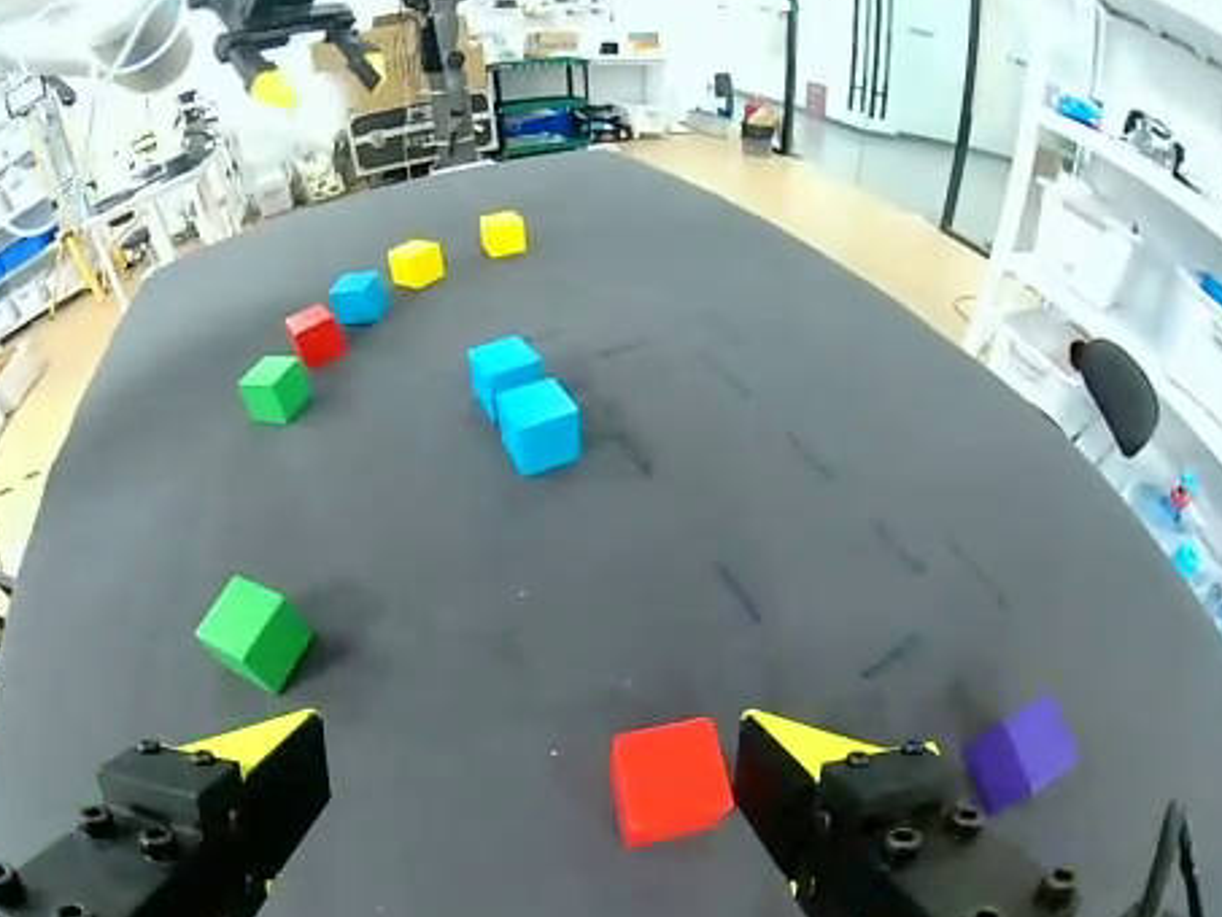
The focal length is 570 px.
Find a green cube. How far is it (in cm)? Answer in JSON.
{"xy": [254, 632], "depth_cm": 18.5}
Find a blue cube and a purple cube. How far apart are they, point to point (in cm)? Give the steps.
Blue cube: at (538, 416), depth ≈ 25.1 cm
Purple cube: at (1010, 780), depth ≈ 13.4 cm
Gap in the image plane ≈ 21.4 cm
Depth gap = 25.1 - 13.4 = 11.7 cm
Total distance = √(gap in the image plane² + depth gap²) = √(21.4² + 11.7²) = 24.4 cm
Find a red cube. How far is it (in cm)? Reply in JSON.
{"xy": [670, 770], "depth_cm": 14.7}
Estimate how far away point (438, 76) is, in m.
1.85
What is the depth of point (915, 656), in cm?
19.1
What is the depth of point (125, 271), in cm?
275.9
